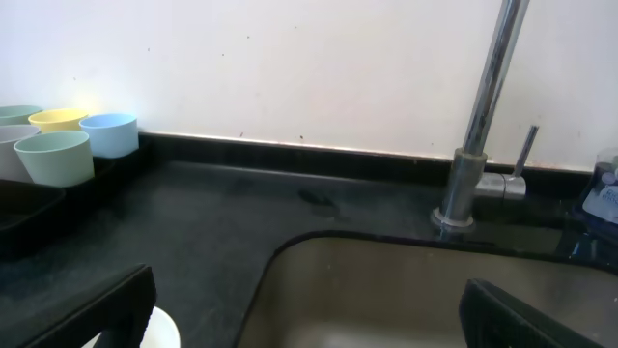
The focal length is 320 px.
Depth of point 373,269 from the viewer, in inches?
15.7
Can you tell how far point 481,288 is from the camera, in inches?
3.4
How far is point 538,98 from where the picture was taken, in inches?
17.2
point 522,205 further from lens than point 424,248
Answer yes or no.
Yes
